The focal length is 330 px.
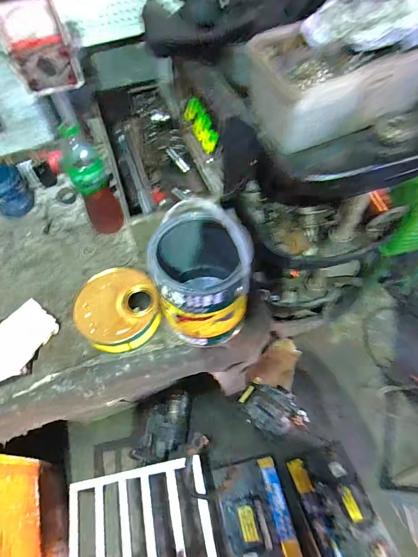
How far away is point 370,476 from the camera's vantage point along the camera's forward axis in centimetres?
103.9

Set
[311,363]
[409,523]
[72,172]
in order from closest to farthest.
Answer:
[72,172] < [409,523] < [311,363]

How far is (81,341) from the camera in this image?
66.3cm

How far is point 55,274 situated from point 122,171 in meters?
0.306

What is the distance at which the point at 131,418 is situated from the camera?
108.9 cm

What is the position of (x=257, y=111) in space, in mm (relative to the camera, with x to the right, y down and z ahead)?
(82, -288, 571)

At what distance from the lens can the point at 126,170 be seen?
0.841m

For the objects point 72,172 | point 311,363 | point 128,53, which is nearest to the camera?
point 72,172

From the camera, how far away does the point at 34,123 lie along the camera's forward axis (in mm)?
875

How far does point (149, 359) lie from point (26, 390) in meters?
0.236

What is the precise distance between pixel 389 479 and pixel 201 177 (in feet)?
3.437

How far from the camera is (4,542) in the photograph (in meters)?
0.658

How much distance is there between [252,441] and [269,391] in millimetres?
202

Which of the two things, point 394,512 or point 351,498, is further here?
point 394,512

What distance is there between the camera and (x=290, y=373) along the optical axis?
1.153 metres

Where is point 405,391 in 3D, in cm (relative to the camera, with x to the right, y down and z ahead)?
(66.9, 38.7, 113.2)

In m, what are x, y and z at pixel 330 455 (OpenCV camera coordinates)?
(0.316, 0.461, 0.855)

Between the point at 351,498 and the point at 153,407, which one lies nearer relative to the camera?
the point at 351,498

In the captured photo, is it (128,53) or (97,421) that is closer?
(128,53)

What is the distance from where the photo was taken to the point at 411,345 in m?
1.325

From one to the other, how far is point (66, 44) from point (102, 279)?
48.4cm

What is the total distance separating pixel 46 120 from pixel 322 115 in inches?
29.13

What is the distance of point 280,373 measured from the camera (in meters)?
1.151
